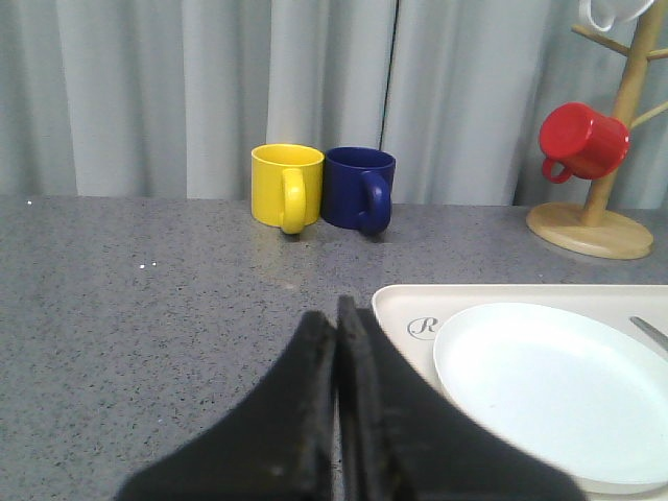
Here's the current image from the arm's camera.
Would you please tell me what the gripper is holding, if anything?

The gripper does not appear to be holding anything.

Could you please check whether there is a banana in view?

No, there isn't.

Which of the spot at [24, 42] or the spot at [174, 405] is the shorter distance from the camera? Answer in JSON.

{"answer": "spot at [174, 405]"}

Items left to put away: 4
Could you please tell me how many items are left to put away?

4 items

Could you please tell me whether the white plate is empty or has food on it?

The white plate is empty.

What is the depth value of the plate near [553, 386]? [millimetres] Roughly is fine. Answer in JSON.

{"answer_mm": 388}

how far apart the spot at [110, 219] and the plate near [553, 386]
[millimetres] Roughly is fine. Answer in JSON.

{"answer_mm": 503}

